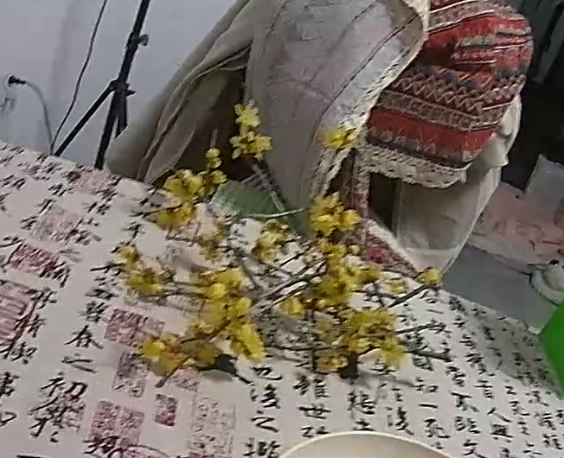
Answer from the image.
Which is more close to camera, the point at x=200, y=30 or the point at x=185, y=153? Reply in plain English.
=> For the point at x=200, y=30 versus the point at x=185, y=153, closer to the camera is the point at x=185, y=153.
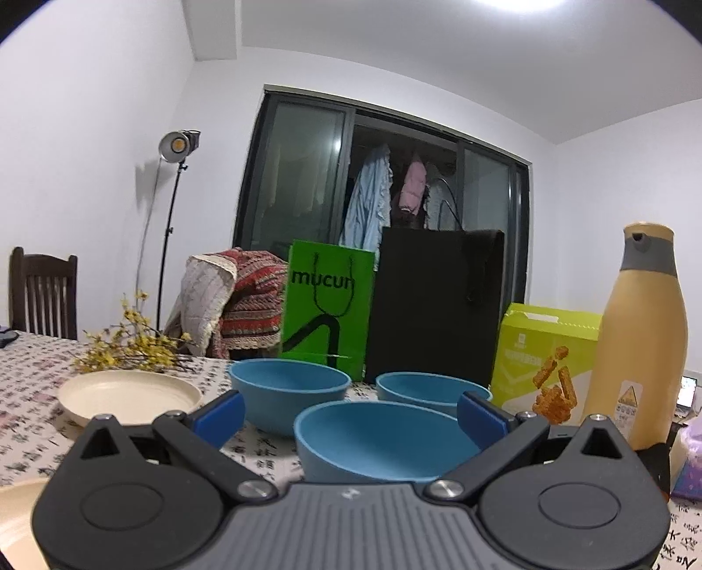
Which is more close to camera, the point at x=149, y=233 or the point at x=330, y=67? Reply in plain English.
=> For the point at x=149, y=233 versus the point at x=330, y=67, closer to the camera is the point at x=149, y=233.
